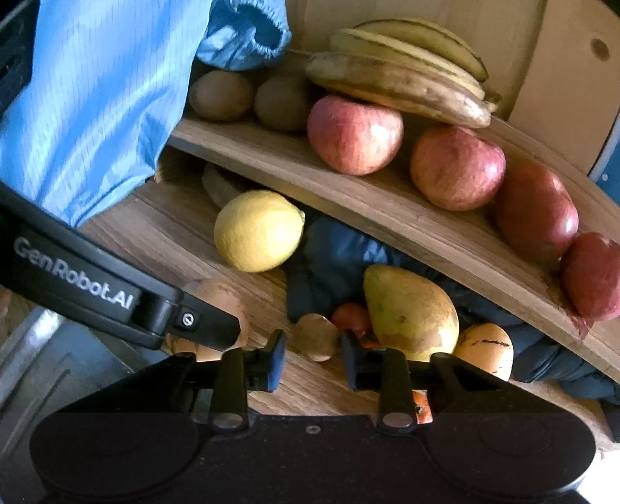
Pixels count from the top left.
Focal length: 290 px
Prompt: Is point x=219, y=325 or is point x=301, y=382 the farther one from the camera?
Response: point x=301, y=382

Prompt: Is point x=134, y=117 or is point x=132, y=156 the farther one from the camera?
Response: point x=132, y=156

Prompt: Is point x=97, y=222 or is point x=431, y=259 the farther one from the camera?
Response: point x=97, y=222

Prompt: At what distance from the camera does point x=118, y=125 appear? (Unit: centimetres)
Response: 16.9

